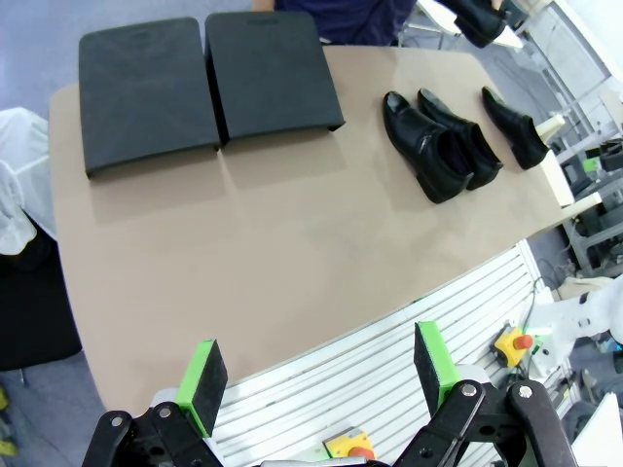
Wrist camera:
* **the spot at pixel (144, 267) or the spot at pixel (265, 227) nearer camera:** The spot at pixel (144, 267)
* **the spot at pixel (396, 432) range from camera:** 26.0 inches
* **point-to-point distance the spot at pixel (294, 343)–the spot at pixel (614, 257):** 103.2 inches
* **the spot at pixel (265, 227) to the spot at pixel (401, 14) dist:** 26.8 inches
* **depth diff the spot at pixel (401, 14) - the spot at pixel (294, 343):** 9.9 inches
